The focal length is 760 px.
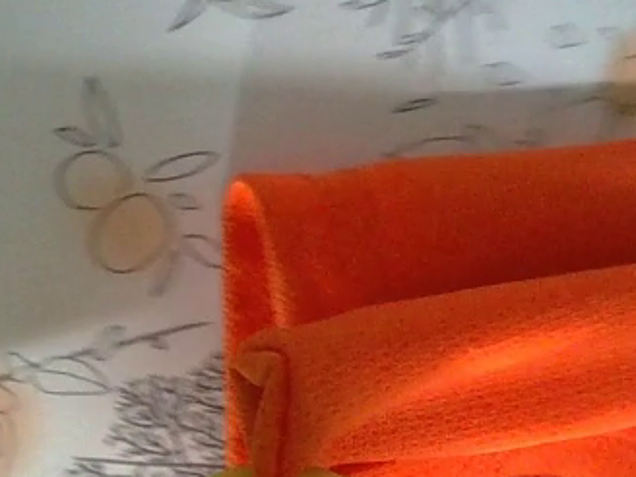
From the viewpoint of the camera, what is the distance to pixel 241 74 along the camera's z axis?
11.4 centimetres

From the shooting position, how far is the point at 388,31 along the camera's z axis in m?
0.12

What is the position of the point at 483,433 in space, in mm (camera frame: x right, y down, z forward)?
(23, 27, 108)

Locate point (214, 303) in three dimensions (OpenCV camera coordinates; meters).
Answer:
(-0.017, 0.010, 0.121)

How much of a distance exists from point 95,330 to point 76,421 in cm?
1.5

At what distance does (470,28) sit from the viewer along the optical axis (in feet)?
0.43

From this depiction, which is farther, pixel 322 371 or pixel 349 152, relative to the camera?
pixel 349 152

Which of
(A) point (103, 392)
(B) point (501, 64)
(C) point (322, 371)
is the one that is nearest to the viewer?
(C) point (322, 371)

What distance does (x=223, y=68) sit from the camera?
0.369ft

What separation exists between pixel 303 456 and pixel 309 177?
0.152 feet

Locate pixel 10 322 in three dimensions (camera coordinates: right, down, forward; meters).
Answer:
(-0.045, 0.012, 0.107)

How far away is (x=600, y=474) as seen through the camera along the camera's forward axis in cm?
13.5

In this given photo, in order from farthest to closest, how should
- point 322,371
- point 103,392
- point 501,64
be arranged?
point 501,64 > point 103,392 > point 322,371

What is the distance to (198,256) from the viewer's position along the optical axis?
4.65 inches

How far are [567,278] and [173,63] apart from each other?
6.9 cm

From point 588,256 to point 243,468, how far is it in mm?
76

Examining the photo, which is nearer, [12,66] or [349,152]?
[12,66]

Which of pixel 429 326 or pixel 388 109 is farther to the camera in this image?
pixel 388 109

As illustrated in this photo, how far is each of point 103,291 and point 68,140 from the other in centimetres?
2.3

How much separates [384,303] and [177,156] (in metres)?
0.04

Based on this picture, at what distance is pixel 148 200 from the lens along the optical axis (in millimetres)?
112

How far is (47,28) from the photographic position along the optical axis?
0.326 feet

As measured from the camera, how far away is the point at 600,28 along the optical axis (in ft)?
0.48
